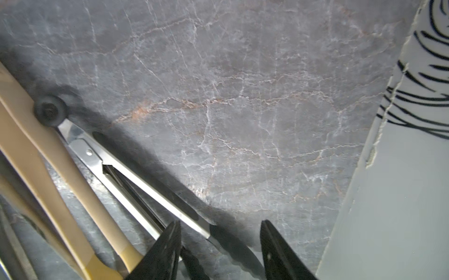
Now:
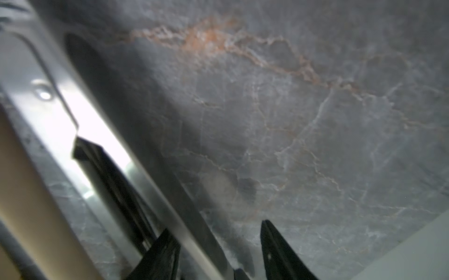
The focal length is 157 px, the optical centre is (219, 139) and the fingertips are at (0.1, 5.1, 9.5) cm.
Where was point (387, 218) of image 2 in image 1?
[314, 162]
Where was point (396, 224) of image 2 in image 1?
[329, 164]
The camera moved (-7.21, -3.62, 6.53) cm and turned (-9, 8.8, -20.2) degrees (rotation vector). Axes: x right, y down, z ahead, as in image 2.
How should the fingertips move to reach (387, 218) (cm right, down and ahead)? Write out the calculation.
In image 1: (314, 162)
Lens distortion: small
Corrected for the turn = (314, 162) rotated by (9, -8.8, 20.2) degrees = (274, 161)
Shift in x = 274 - 387 = -113 px
Pixels from centre = 274 - 219 = 55 px
Depth = (focal length * move right - pixels from centre * move ahead) / shift = (157 * (-7.21) - 55 * 6.53) / (-113) = (-1131.97 - 359.15) / (-113) = -1491.12 / (-113) = 13.2 cm
Right of the camera ≈ 14.1 cm
Down from the camera ≈ 6.2 cm
Offset = (right, down, depth) - fingertips = (14.1, 6.2, 13.2) - (0.1, 5.1, 9.5) = (14.0, 1.1, 3.7) cm
Between the fingers? no
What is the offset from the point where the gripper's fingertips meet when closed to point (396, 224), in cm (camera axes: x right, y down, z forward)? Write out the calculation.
In image 1: (329, 164)
Lens distortion: small
Corrected for the turn = (329, 164) rotated by (9, -8.8, 20.2) degrees = (285, 167)
Shift in x = 285 - 396 = -111 px
Pixels from centre = 285 - 219 = 66 px
Depth = (focal length * move right - pixels from centre * move ahead) / shift = (157 * (-7.21) - 66 * 6.53) / (-111) = (-1131.97 - 430.98) / (-111) = -1562.95 / (-111) = 14.1 cm
Right of the camera ≈ 16.0 cm
Down from the camera ≈ 7.2 cm
Offset = (right, down, depth) - fingertips = (16.0, 7.2, 14.1) - (0.1, 5.1, 9.5) = (15.9, 2.1, 4.6) cm
Between the fingers? no
